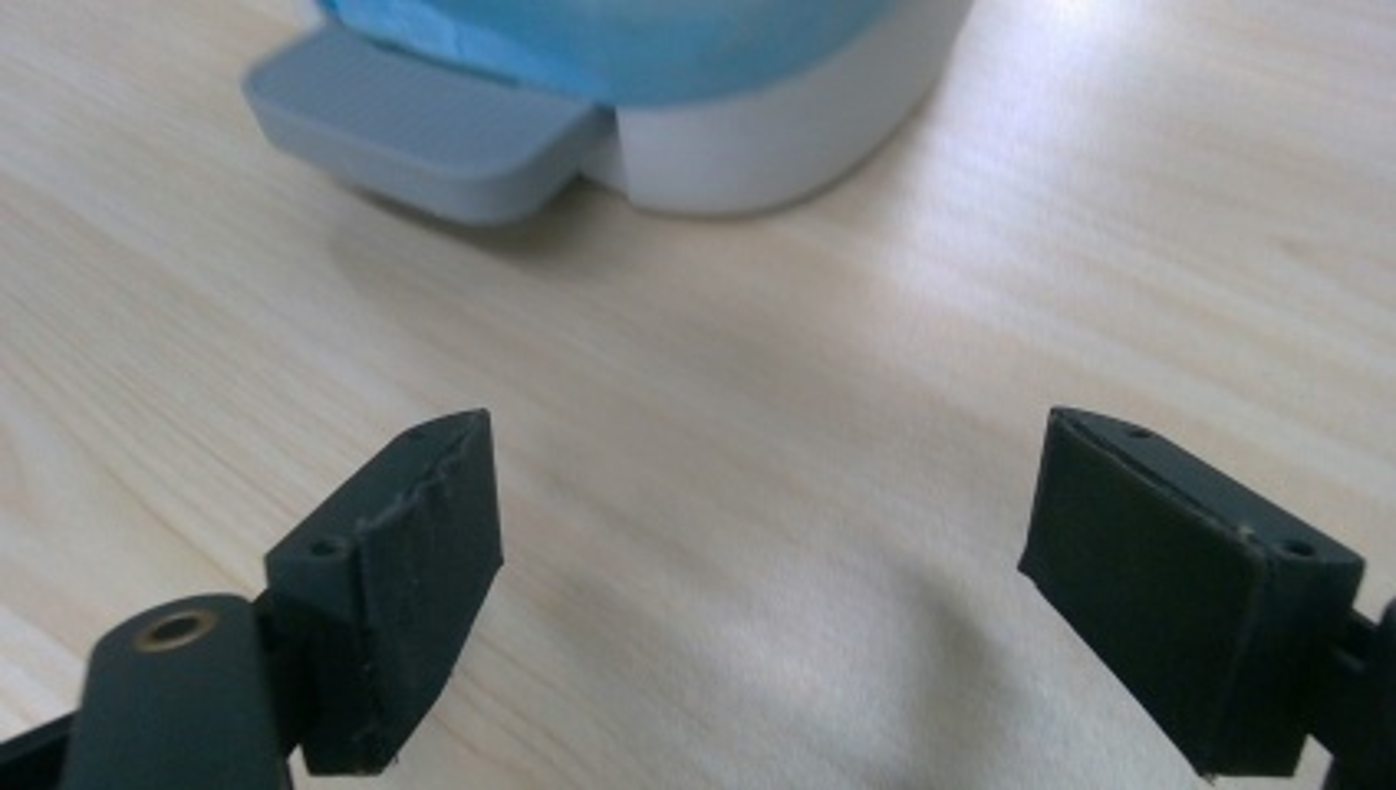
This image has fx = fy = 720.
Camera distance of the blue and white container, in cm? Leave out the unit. 13.5
